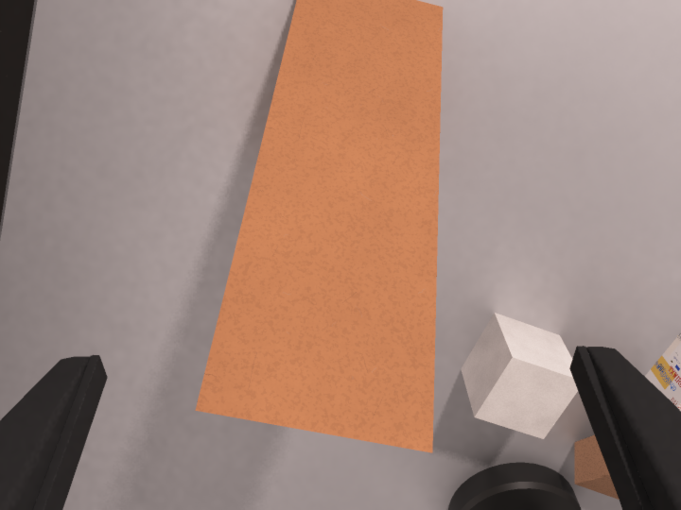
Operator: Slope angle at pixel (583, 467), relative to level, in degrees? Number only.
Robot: 90
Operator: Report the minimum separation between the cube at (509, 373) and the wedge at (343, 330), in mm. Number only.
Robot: 99
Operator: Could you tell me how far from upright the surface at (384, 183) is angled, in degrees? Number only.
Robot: 28
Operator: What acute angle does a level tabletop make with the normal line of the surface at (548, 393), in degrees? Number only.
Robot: 90
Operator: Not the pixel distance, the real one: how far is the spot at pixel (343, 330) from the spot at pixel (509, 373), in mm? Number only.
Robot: 182
